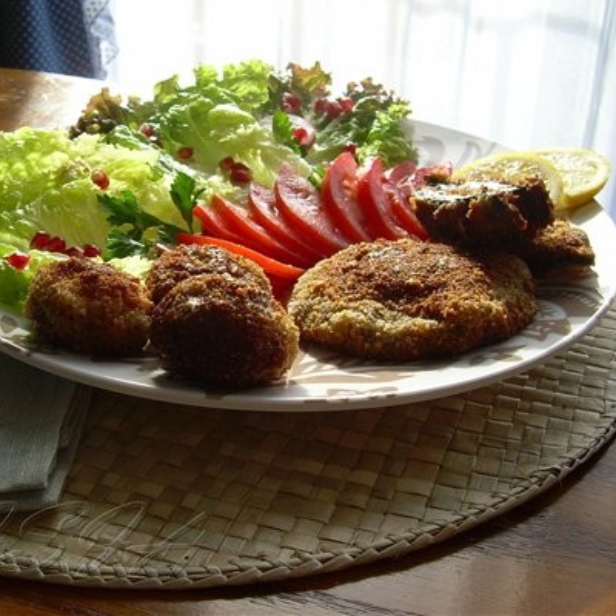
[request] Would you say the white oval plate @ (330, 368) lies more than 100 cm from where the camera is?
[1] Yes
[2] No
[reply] [2] No
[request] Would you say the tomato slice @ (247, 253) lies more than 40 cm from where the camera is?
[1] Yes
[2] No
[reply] [1] Yes
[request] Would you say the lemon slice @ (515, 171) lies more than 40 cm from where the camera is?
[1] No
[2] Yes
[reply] [2] Yes
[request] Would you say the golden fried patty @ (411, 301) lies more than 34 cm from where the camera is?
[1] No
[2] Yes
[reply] [2] Yes
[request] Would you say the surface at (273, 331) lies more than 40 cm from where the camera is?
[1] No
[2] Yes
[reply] [2] Yes
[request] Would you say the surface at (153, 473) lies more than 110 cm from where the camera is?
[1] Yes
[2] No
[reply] [2] No
